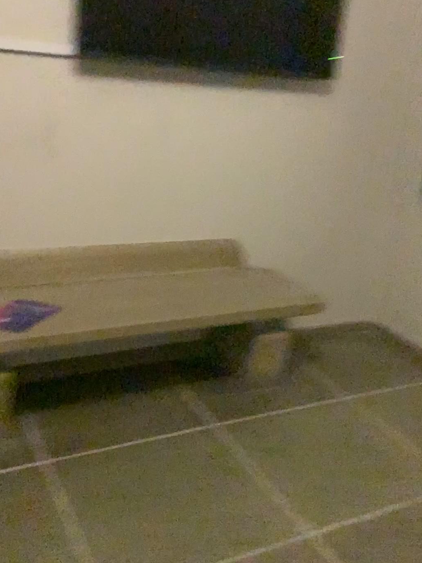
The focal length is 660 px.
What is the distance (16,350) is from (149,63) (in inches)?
50.9

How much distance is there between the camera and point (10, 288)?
2698 millimetres

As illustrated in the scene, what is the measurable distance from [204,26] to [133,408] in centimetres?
165

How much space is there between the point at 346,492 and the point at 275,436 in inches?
15.8

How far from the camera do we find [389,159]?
11.5ft

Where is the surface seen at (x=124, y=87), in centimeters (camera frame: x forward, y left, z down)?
(277, 37, -82)

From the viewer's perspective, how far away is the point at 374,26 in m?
3.28

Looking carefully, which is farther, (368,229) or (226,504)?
(368,229)

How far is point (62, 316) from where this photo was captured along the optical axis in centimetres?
254

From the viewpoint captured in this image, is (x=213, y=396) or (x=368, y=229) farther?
(x=368, y=229)

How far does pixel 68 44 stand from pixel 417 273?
2052 mm

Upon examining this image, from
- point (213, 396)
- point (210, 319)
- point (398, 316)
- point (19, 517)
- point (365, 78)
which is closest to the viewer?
point (19, 517)

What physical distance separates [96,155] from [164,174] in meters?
0.34

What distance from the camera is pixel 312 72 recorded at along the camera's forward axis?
3.11m

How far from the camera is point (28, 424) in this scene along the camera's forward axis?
2.63 meters

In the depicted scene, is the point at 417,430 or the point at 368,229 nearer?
the point at 417,430

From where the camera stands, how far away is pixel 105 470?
2388 mm

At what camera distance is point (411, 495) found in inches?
94.5

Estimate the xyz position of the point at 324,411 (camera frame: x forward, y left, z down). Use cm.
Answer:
(292, -50, 57)

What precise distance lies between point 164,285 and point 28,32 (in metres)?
1.17

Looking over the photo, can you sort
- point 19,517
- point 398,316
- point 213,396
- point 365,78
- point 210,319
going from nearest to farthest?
point 19,517 → point 210,319 → point 213,396 → point 365,78 → point 398,316

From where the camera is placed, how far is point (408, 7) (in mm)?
3288

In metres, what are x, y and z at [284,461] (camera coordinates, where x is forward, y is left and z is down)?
(2.53, -0.28, 0.68)
